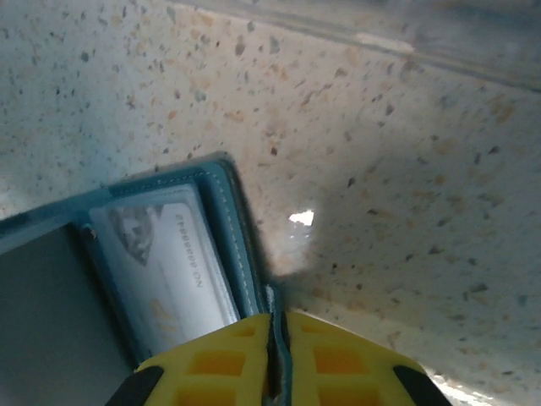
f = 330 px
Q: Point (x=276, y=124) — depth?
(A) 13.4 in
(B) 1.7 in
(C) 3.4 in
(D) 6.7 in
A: (C) 3.4 in
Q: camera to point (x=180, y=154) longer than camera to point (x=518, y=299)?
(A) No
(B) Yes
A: (B) Yes
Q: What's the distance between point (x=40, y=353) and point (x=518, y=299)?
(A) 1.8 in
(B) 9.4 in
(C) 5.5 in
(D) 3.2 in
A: (C) 5.5 in
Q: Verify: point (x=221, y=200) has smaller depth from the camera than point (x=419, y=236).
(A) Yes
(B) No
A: (B) No
